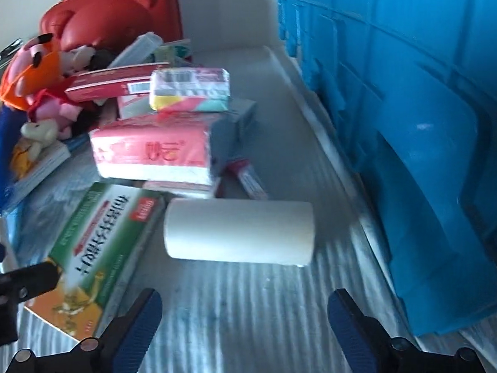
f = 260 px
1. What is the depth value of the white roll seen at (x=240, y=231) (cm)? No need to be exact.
Roughly 16cm
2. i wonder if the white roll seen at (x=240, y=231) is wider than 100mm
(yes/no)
No
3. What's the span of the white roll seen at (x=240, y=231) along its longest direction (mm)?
Roughly 98mm
